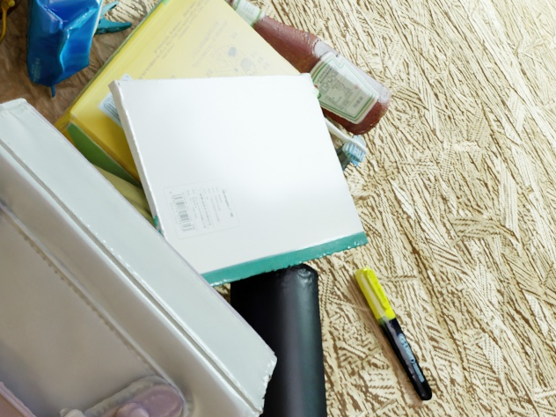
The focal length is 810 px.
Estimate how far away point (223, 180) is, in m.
0.584
